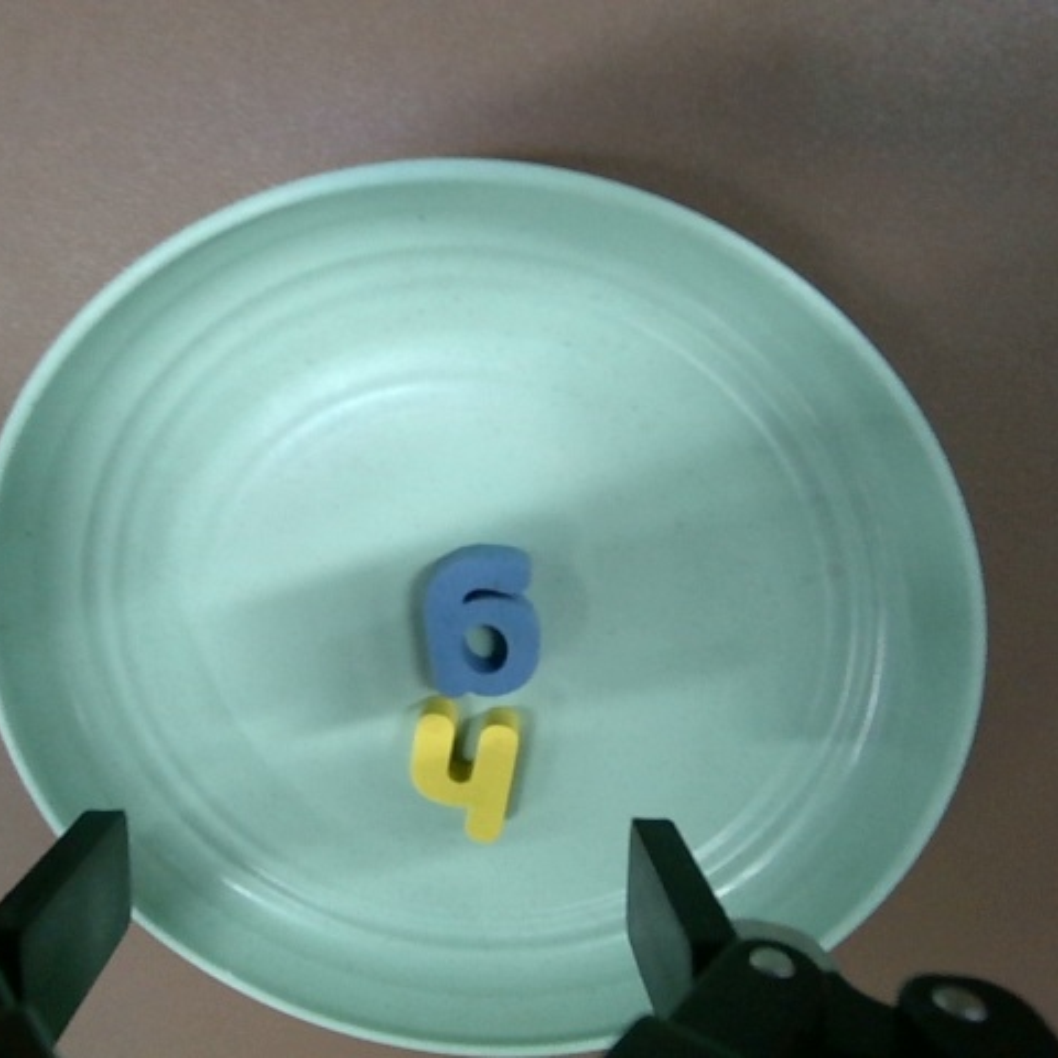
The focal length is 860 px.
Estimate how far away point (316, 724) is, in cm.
20.5
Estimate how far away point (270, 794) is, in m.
0.214
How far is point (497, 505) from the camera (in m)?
0.179
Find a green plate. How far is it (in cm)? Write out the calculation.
Pixel: (375, 369)
Endpoints: (32, 792), (916, 408)
Apparent size = sqrt((916 - 32)**2 + (792 - 408)**2) = 964 px
Actual size ~ 19.4 cm
Distance = focal length * actual size / apparent size = 860 * 19.4 / 964 = 17.3 cm
